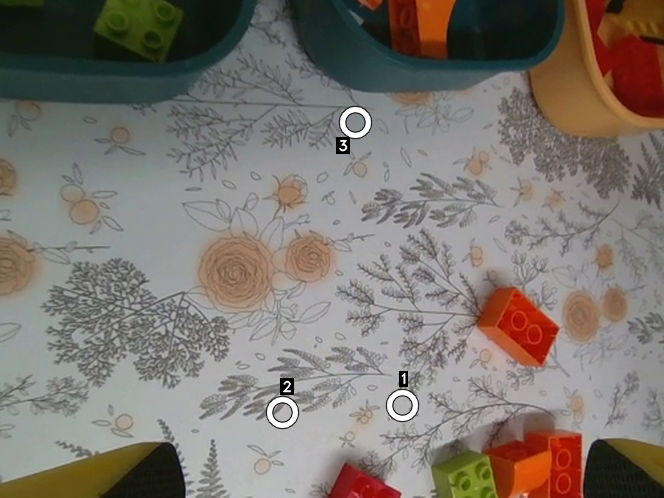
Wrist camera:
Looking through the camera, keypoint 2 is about 27.9 centimeters away.
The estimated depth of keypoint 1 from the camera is 30.7 centimeters.
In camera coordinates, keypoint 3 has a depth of 32.0 centimeters.
